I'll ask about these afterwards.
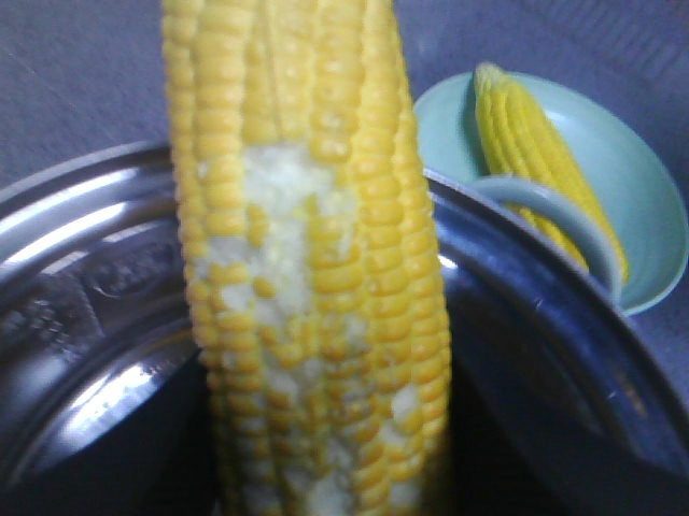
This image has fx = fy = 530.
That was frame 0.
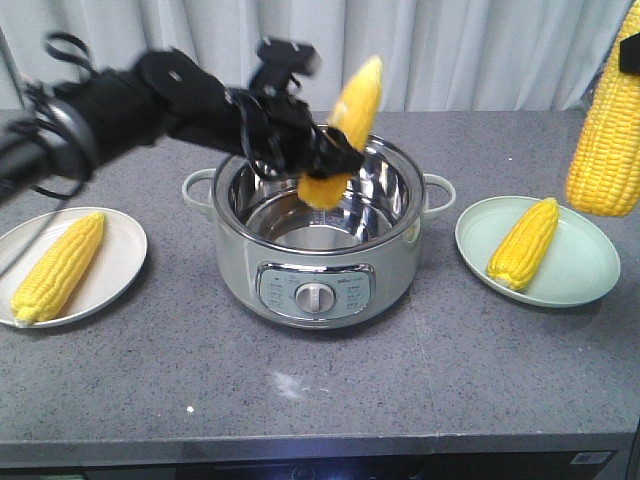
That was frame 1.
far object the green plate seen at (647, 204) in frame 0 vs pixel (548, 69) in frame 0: pixel (548, 69) in frame 0
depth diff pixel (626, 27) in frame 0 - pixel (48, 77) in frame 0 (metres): 0.170
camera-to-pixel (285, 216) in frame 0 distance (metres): 0.084
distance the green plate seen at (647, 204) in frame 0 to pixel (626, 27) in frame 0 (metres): 0.260
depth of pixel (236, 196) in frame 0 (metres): 0.084
